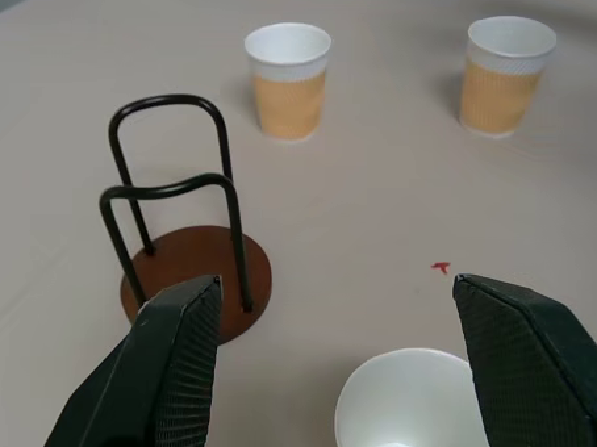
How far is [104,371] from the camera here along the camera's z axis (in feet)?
0.221

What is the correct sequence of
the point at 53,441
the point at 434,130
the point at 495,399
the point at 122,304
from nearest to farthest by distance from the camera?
1. the point at 53,441
2. the point at 495,399
3. the point at 122,304
4. the point at 434,130

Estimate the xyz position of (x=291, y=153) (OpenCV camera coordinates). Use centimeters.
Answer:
(-0.7, -6.1, 46.0)

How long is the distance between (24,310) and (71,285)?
3.5 centimetres

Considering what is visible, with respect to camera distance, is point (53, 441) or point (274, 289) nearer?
point (53, 441)

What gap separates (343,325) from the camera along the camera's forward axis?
1.095 feet

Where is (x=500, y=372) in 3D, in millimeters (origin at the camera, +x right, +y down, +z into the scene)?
(33, 24, 84)

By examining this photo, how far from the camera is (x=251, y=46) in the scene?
45.6 centimetres

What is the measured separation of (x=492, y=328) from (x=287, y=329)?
0.253m

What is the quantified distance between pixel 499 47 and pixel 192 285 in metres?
0.438

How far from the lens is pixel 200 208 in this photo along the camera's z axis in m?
0.412

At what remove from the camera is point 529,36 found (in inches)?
17.62

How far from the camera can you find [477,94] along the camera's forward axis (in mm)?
460

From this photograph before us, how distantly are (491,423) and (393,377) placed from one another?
15.8cm

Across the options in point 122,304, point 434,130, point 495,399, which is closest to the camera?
point 495,399

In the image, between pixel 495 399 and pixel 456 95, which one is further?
pixel 456 95

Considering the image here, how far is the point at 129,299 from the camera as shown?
1.121 ft

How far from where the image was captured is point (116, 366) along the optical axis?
67 millimetres

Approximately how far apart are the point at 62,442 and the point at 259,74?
40.6cm

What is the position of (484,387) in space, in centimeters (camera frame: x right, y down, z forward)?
(3.3, 2.9, 9.1)

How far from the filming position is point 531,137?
0.473 meters

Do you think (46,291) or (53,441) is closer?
(53,441)

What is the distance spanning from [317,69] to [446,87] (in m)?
0.160
